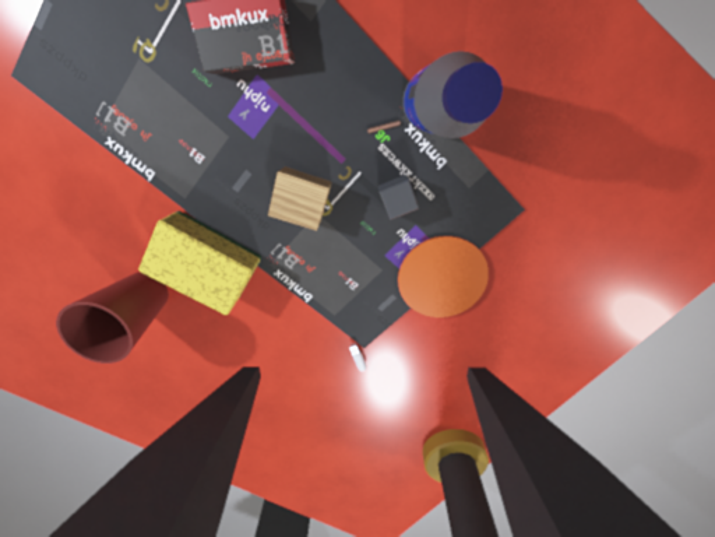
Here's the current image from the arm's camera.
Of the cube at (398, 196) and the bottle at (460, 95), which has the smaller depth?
bottle
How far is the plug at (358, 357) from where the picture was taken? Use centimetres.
42.5
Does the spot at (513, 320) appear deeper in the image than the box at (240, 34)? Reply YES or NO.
YES.
